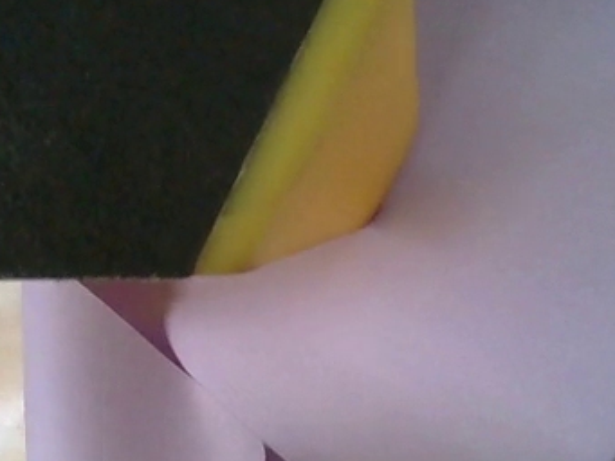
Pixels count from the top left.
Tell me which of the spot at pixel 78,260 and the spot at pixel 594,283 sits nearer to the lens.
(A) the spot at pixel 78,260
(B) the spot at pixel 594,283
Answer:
A
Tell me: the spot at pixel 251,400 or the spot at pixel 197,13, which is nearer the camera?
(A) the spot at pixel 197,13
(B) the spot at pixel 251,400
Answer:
A
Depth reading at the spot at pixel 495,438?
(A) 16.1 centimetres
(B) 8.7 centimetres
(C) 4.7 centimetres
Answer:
B
